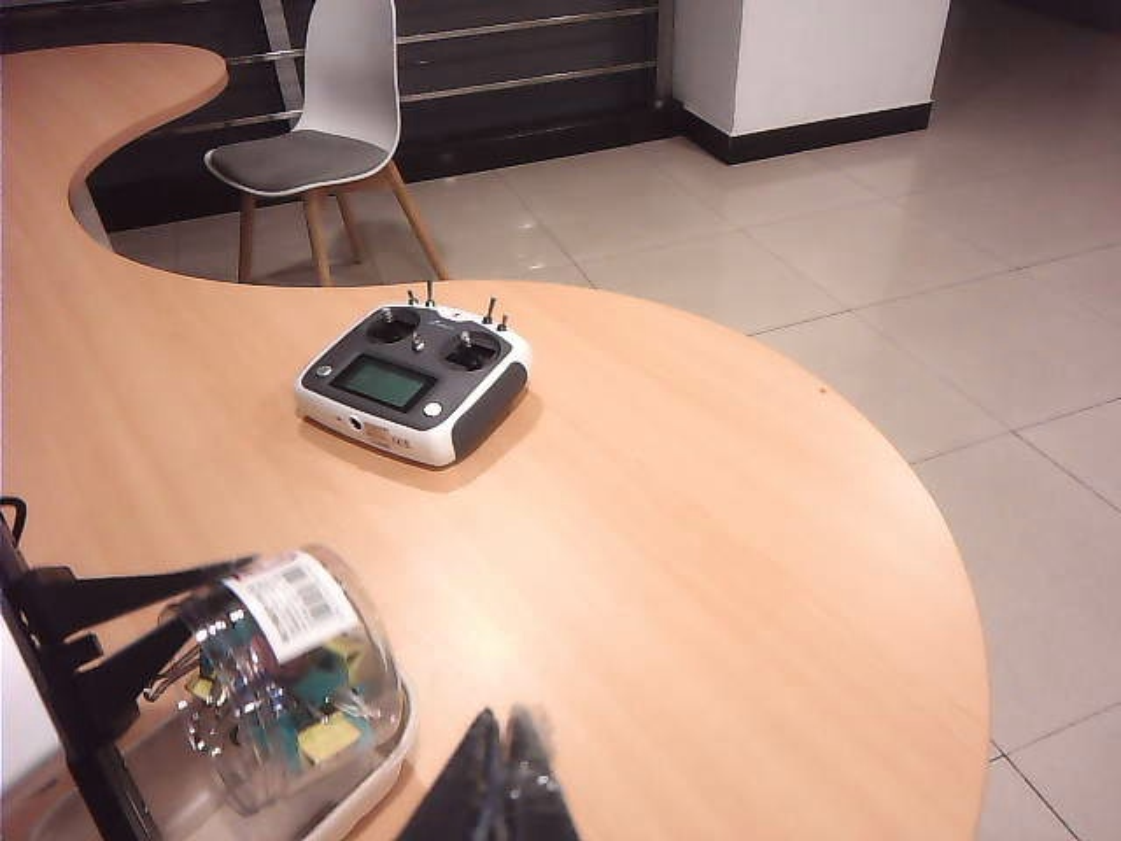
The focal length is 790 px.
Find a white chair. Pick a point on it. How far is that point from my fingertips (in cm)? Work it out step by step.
Where the fingertips would meet: pixel (496, 728), depth ≈ 9.6 cm
White chair: pixel (323, 121), depth ≈ 230.3 cm
Forward = object depth - fingertip depth = 230.3 - 9.6 = 220.7 cm
Right of the fingertips ≈ -70.4 cm
Down from the fingertips ≈ -88.9 cm
Distance = √(forward² + right² + down²) = √(220.7² + (-70.4)² + (-88.9)²) = 248.1 cm
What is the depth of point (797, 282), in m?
2.50
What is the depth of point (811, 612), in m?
0.52
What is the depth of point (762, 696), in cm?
47.1
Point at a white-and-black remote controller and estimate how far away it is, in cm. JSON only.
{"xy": [419, 379], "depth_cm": 66.0}
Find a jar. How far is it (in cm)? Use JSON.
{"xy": [281, 684], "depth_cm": 32.9}
